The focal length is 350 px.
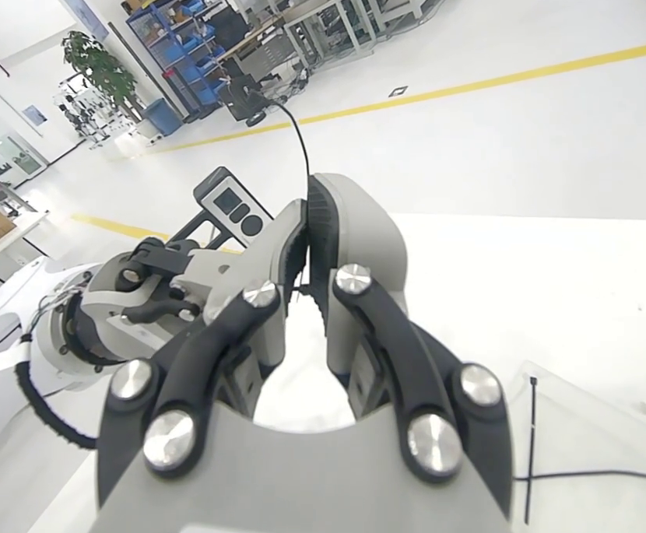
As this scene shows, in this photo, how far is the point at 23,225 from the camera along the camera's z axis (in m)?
2.306

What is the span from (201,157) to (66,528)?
3484mm

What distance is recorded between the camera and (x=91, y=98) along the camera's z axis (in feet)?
16.245

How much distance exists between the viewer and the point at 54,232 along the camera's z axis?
154.33 inches

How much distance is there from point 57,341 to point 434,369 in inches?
10.12

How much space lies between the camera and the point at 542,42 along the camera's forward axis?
74.62 inches

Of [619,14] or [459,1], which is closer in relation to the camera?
[619,14]

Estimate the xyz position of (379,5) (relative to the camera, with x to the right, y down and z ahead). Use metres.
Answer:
(0.603, -2.741, 3.178)

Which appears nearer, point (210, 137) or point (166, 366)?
point (166, 366)

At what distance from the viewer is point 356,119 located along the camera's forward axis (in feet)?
7.847

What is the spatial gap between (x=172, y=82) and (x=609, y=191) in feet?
16.216

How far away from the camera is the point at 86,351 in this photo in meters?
0.250

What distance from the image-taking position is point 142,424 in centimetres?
6.9

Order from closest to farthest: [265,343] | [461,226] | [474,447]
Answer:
[474,447]
[265,343]
[461,226]

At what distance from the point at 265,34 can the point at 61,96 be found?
393.9 centimetres

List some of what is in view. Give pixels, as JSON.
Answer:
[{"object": "clear plastic sheet", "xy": [619, 426]}, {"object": "thin black plastic zip tie", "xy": [302, 138]}]

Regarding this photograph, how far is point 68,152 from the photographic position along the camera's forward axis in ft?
17.795

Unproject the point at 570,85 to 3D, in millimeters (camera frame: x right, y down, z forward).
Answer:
(1179, -867, 1570)
